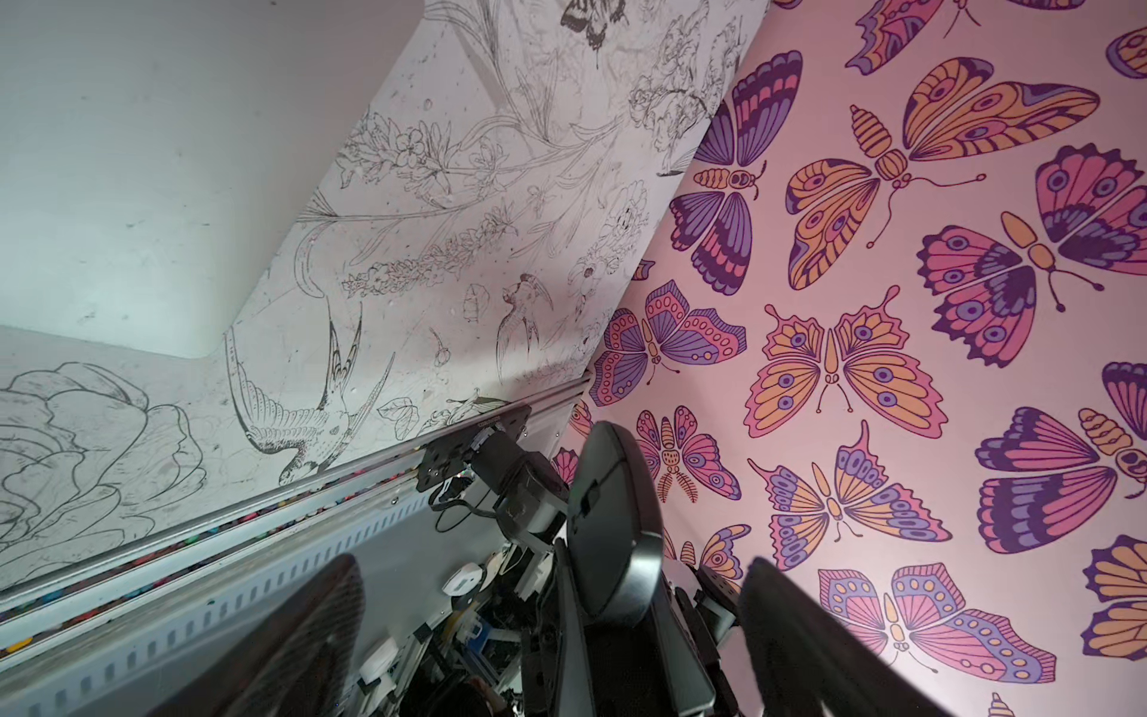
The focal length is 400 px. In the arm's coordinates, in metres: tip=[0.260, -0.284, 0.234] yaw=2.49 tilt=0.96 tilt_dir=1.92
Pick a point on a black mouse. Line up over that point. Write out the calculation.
Black mouse: at (611, 527)
Where the gripper would land: (175, 206)
Gap right in the picture ~ 0.032 m
Gap up in the picture ~ -0.054 m
Picture right, in the arm's axes = (cos(yaw), sin(yaw)) = (cos(2.49), sin(2.49)) = (-0.795, 0.606)
Picture up, in the arm's axes = (-sin(yaw), cos(yaw)) = (-0.606, -0.795)
Move = gap right * picture right + gap up * picture up = 0.032 * (-0.795, 0.606) + (-0.054) * (-0.606, -0.795) = (0.007, 0.062) m
New position = tip + move = (0.260, -0.284) + (0.007, 0.062) = (0.267, -0.222) m
Length of the move = sqrt(0.007**2 + 0.062**2) = 0.062 m
Already lined up (within 0.02 m)? 0.062 >= 0.02, so no
